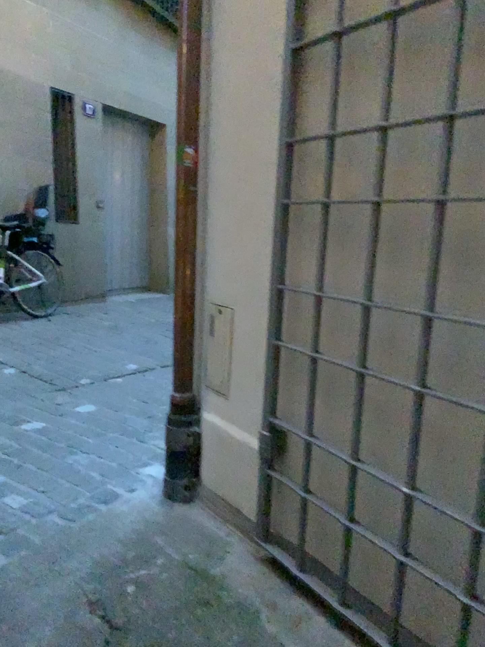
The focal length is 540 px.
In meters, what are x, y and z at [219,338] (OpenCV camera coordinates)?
(-0.07, 0.07, 1.79)

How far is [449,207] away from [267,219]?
587 mm

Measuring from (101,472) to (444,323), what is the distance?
58.6 inches

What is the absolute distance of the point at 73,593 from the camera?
139cm

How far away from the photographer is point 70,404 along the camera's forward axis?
2949 mm

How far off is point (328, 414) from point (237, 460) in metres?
0.45

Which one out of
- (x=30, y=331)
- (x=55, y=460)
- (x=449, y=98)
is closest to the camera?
(x=449, y=98)

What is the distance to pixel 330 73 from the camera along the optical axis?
1.27 m

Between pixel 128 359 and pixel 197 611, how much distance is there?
2.86 meters

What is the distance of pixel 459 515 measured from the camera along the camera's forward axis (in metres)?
1.08

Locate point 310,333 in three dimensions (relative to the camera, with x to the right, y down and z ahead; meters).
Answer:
(0.18, 0.04, 1.38)

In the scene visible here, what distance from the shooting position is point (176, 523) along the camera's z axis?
174 cm

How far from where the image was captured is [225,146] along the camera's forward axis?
1.71m

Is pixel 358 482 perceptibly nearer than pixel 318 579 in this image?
Yes

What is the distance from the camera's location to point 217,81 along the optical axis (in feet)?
5.61

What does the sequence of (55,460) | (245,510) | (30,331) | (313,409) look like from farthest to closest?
(30,331) → (55,460) → (245,510) → (313,409)

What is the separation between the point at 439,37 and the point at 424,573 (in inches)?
43.3

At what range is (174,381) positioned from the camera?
1836 mm

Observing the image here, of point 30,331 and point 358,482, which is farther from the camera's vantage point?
point 30,331

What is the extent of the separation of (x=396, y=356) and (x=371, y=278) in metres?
0.18

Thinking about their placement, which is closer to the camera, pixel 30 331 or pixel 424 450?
pixel 424 450

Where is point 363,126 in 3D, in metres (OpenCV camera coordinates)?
(0.28, -0.43, 1.22)

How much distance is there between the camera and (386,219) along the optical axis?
118 cm
